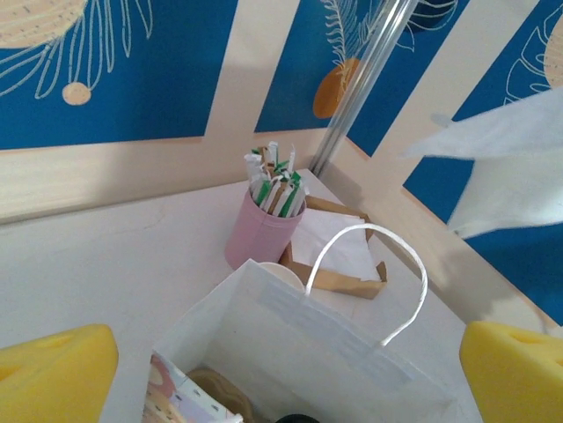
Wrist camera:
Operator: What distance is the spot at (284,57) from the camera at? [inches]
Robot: 26.4in.
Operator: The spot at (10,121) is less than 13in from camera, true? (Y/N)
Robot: N.
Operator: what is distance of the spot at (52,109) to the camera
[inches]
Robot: 19.0in.
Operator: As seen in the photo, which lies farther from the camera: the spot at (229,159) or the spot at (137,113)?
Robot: The spot at (229,159).
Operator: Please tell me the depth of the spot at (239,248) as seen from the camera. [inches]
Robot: 23.9in.
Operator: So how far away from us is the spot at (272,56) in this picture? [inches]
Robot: 25.7in.
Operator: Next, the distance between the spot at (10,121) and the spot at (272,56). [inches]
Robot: 17.0in.
